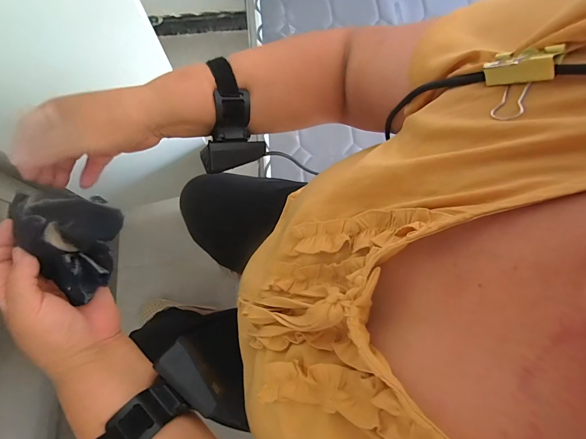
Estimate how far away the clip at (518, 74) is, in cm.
17.1
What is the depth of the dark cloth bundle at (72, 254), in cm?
29.9
